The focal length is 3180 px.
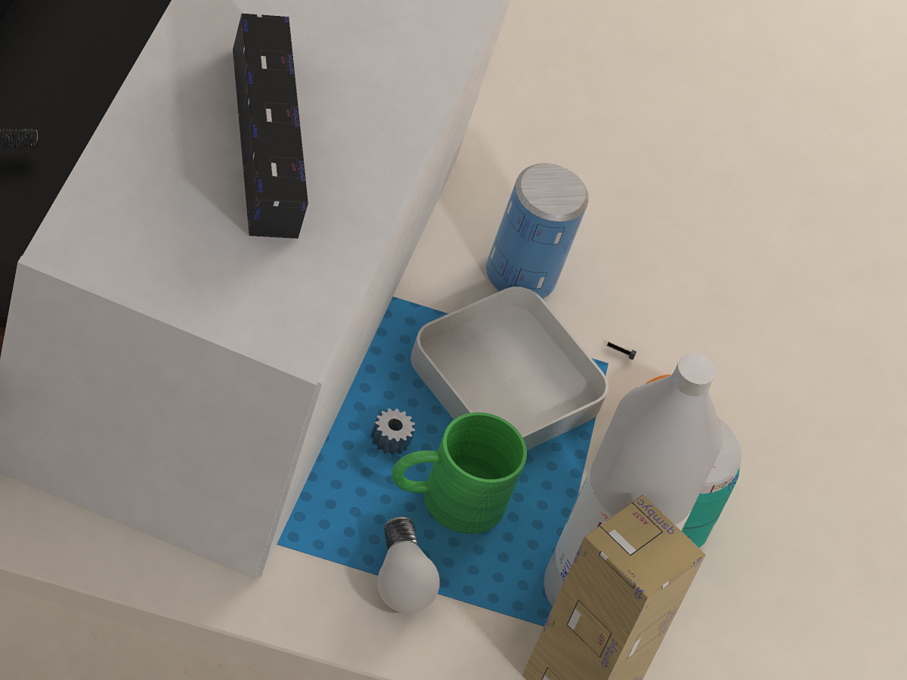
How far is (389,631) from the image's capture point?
260.2 centimetres

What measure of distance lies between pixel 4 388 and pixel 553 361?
0.528 meters

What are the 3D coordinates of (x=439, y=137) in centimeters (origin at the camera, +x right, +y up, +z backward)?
(-1.1, 16.4, -258.2)

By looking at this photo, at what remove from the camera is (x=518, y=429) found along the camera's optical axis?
2.755 m

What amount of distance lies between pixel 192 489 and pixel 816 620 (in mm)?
556

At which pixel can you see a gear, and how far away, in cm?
(392, 431), 270.1 cm

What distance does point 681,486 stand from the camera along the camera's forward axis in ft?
8.153

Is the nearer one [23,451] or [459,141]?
[23,451]

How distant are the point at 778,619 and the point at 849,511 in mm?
143

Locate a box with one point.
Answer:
(617, 598)

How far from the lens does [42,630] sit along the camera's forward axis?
3.610 metres

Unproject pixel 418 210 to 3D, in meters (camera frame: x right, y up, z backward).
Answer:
(-0.030, 0.110, -2.687)

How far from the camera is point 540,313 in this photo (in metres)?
2.826

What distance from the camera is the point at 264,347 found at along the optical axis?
94.88 inches

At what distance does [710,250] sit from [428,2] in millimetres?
422

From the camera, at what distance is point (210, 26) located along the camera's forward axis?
8.531ft

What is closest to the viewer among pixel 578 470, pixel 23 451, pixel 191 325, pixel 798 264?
pixel 191 325

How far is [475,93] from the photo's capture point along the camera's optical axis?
2813 mm

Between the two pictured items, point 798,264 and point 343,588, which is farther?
point 798,264
